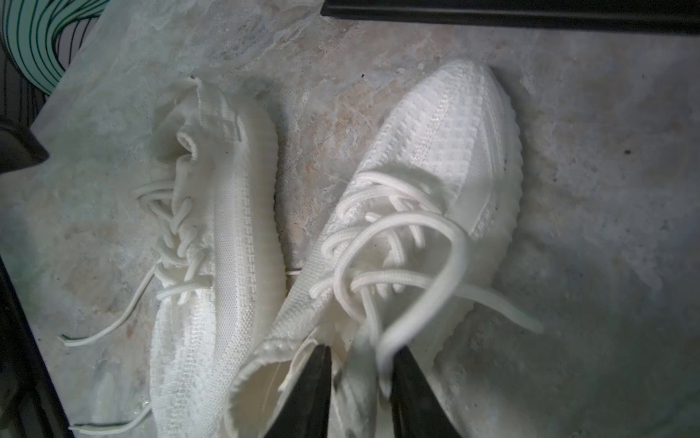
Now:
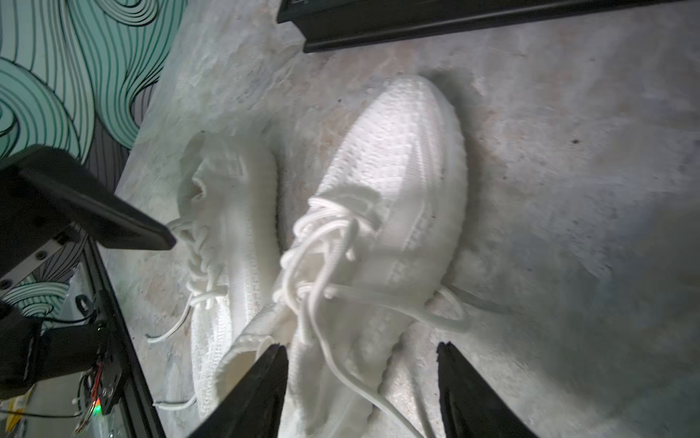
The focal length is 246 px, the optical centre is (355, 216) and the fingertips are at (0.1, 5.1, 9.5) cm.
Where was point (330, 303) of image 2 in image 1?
[396, 298]
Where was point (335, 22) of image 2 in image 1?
out of view
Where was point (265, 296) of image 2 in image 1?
[264, 291]
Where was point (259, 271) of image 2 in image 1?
[256, 260]
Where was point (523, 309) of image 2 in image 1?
[573, 315]
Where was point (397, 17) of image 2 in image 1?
out of view
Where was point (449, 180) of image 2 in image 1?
[510, 172]
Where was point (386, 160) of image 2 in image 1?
[443, 142]
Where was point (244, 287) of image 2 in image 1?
[236, 278]
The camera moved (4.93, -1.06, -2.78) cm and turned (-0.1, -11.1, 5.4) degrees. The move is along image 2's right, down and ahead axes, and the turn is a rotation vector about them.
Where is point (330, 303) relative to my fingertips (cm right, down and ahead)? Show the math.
Match in image 1: (396, 298)
Lens distortion: small
Without the rotation = (396, 298) rotated by (0.1, 11.1, -5.4) degrees = (455, 295)
Disparity in x = 455 − 330 = 125 px
Pixels from centre = 455 − 355 = 100 px
Depth = (focal length × move right − pixels from centre × move ahead) / disparity = (246 × 4.93 − 100 × (-2.78)) / 125 = (1212.78 − (-278)) / 125 = 1490.78 / 125 = 11.9 cm
Right of the camera ≈ -1.2 cm
Down from the camera ≈ 3.9 cm
From the fingertips = (right, down, depth) − fingertips = (-1.2, 3.9, 11.9) − (0.1, 5.1, 9.5) = (-1.3, -1.2, 2.4) cm
Between the fingers? no
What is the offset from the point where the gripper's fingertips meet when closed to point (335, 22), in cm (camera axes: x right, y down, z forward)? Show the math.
Match in image 1: out of view, so can't triangulate
Estimated depth ≈ 20.6 cm
Right of the camera ≈ -1.7 cm
Down from the camera ≈ -15.1 cm
From the fingertips = (right, down, depth) − fingertips = (-1.7, -15.1, 20.6) − (0.1, 5.1, 9.5) = (-1.8, -20.2, 11.1) cm
Between the fingers? no
